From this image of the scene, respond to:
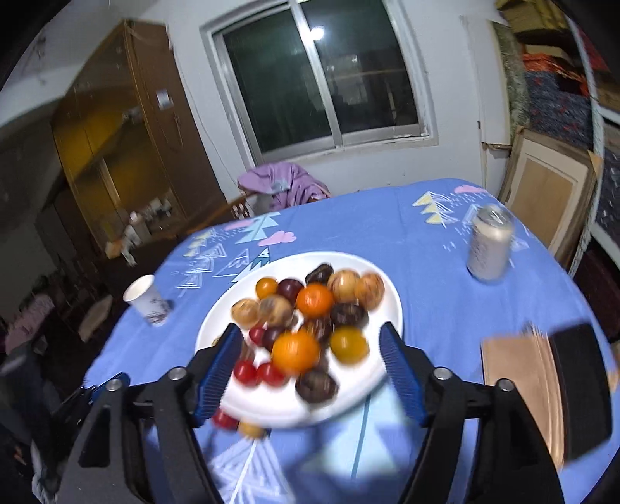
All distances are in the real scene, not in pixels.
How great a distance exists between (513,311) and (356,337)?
0.675ft

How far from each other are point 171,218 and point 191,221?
22.5 cm

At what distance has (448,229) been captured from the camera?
37.8 centimetres

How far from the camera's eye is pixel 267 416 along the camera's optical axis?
0.621ft

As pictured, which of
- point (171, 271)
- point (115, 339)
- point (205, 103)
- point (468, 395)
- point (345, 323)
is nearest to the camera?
point (468, 395)

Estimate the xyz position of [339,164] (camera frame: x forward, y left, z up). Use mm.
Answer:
(1299, -165, 585)

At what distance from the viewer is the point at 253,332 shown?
0.276 metres

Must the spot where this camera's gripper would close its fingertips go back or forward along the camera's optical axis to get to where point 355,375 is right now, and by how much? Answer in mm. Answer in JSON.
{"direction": "forward", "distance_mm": 92}

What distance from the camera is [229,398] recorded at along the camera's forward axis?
21.4 cm

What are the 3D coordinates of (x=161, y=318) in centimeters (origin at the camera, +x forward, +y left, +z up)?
(38.2, 28.5, -10.1)

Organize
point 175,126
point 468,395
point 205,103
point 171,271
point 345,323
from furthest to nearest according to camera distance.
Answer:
point 205,103
point 175,126
point 171,271
point 345,323
point 468,395

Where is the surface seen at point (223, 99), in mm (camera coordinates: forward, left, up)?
(1123, 535, 1000)

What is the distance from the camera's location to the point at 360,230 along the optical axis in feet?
1.496

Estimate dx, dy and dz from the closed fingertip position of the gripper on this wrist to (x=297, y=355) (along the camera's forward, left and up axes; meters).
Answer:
(0.077, 0.014, -0.046)

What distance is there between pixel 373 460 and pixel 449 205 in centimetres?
47.2

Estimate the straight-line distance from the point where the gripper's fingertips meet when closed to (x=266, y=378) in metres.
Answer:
0.131

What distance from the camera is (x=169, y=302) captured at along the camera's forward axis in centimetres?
44.3

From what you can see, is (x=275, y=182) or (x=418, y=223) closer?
(x=418, y=223)

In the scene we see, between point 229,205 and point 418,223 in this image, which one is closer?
point 418,223

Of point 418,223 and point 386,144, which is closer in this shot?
point 418,223

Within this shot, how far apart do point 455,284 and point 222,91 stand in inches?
60.80

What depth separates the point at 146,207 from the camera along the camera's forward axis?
58.45 inches

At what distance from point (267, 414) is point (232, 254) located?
0.399 metres

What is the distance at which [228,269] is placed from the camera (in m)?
0.481

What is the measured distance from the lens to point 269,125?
1.337m

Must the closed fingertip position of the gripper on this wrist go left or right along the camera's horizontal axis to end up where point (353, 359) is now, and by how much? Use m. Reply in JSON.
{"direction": "right", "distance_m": 0.041}

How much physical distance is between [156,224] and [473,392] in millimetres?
1643
